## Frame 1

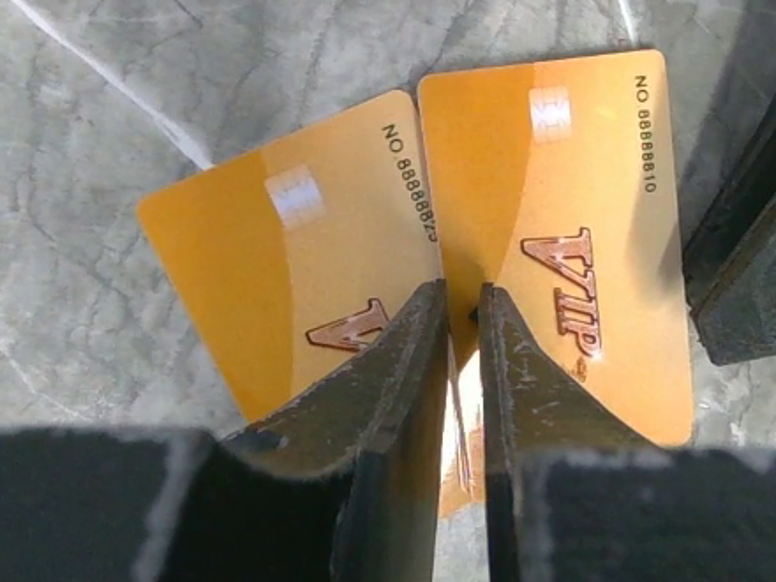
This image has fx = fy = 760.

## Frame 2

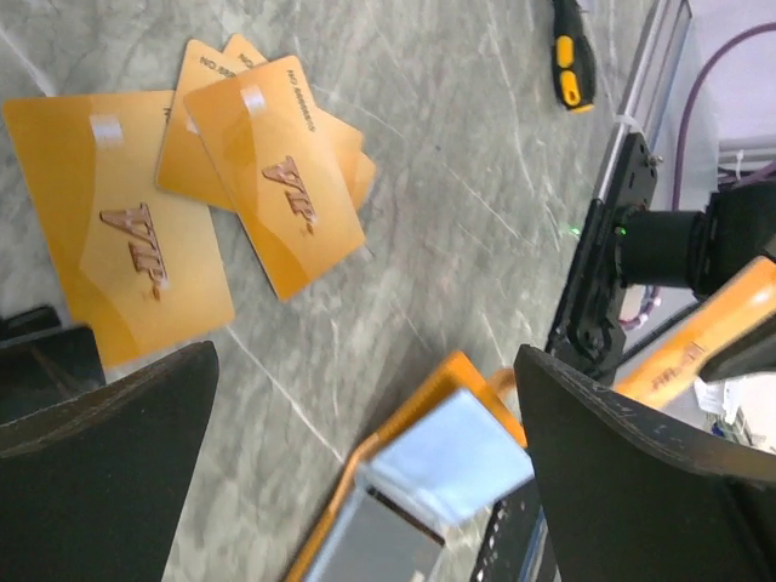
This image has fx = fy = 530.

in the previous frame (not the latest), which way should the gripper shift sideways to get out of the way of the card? left
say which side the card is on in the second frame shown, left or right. left
